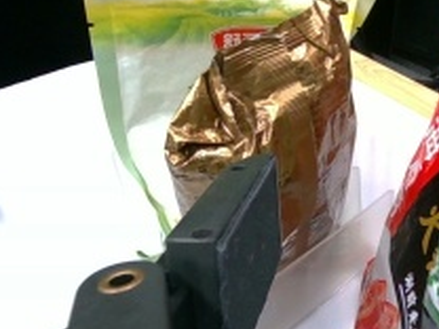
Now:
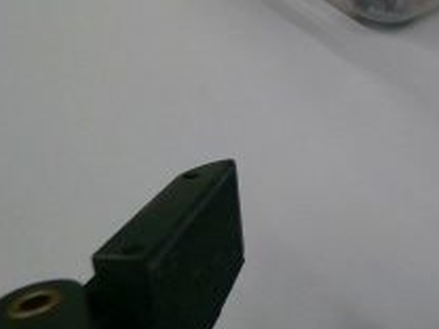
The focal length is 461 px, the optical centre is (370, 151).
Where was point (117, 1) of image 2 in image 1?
out of view
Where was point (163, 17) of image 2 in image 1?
out of view
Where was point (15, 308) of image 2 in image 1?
on the gripper
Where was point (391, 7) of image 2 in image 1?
out of view
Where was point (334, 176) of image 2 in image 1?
out of view
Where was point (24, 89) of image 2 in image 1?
out of view
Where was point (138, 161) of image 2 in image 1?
out of view
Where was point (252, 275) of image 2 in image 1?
out of view
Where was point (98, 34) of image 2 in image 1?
out of view
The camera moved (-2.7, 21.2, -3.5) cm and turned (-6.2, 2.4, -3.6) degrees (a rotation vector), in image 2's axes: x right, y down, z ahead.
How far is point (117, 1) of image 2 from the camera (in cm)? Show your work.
Match in image 1: out of view, so can't triangulate
Estimated depth ~ 24.4 cm
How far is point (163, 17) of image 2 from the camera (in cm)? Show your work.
Match in image 1: out of view, so can't triangulate
Estimated depth ~ 23.8 cm
